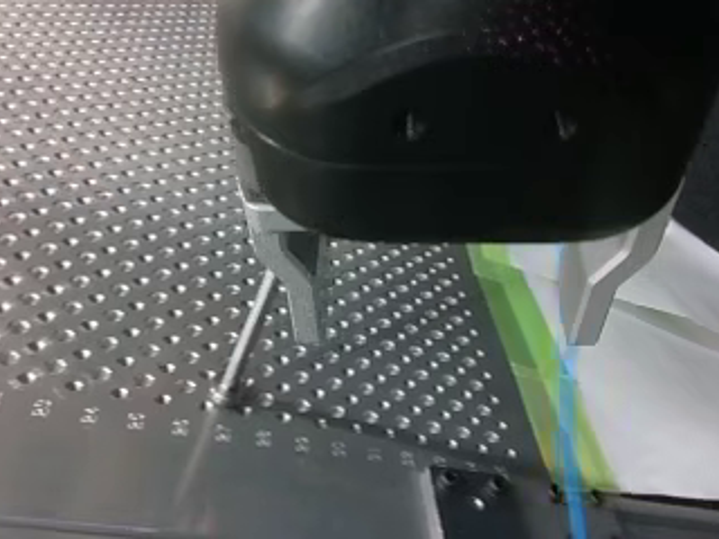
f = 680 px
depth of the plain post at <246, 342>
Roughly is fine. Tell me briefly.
In camera coordinates, the plain post at <246, 342> has a depth of 33 centimeters.
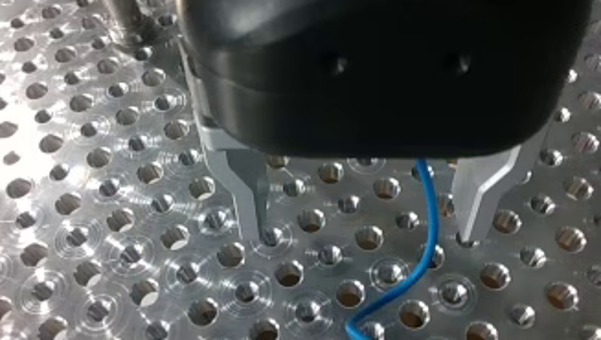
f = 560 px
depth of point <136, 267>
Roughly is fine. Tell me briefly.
In camera coordinates, point <136, 267> has a depth of 18 centimeters.
